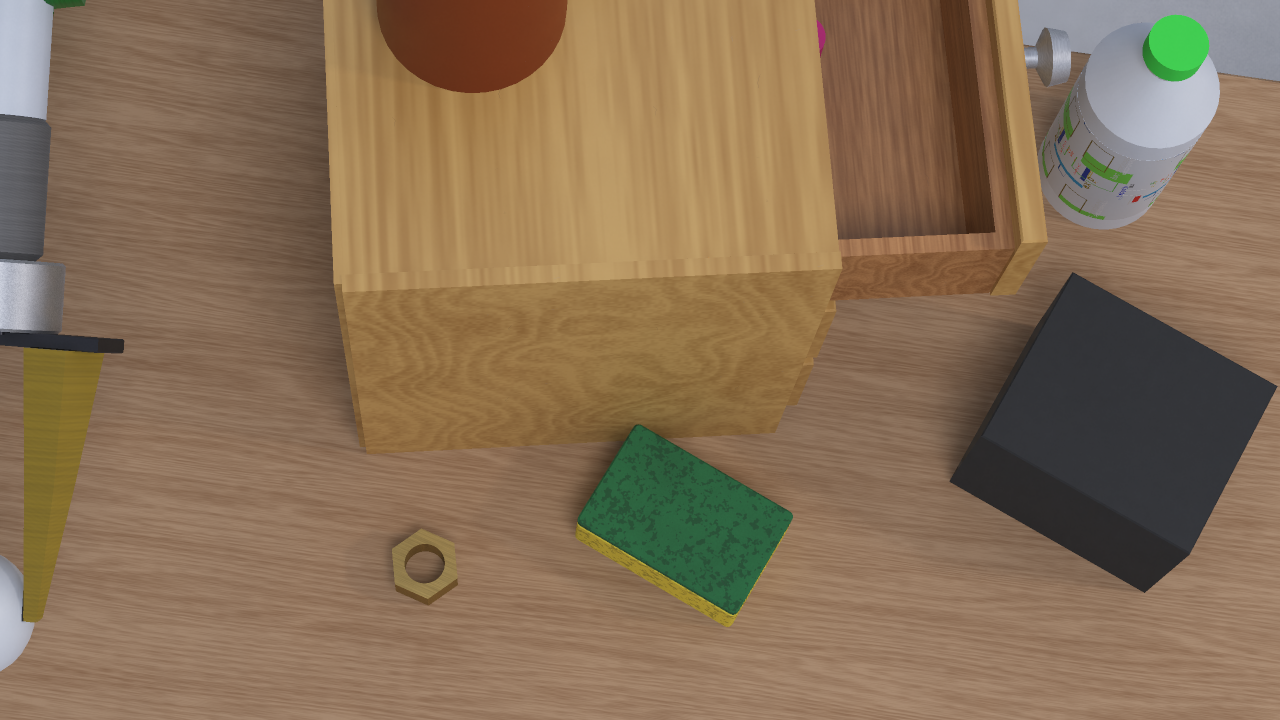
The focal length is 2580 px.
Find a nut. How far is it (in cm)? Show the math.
Location: (415, 547)
Opposite edges: (421, 529), (428, 605)
Apparent size = sqrt((428 - 421)**2 + (605 - 529)**2) = 76 px
Physical size ~ 3.9 cm
Distance from the camera = focal length * physical size / apparent size = 2580 * 3.9 / 76 = 132.4 cm
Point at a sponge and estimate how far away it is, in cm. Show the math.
Location: (682, 525)
Opposite edges: (602, 477), (762, 572)
Apparent size = sqrt((762 - 602)**2 + (572 - 477)**2) = 186 px
Physical size ~ 9.5 cm
Distance from the camera = focal length * physical size / apparent size = 2580 * 9.5 / 186 = 131.8 cm
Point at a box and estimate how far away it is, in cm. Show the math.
Location: (1114, 434)
Opposite edges: (1056, 541), (1175, 329)
Apparent size = sqrt((1175 - 1056)**2 + (541 - 329)**2) = 243 px
Physical size ~ 13.0 cm
Distance from the camera = focal length * physical size / apparent size = 2580 * 13.0 / 243 = 138.0 cm
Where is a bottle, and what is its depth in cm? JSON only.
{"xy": [1129, 122], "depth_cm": 129.6}
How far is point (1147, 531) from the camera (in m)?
1.272
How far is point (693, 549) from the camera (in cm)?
130.9
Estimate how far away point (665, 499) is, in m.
1.315
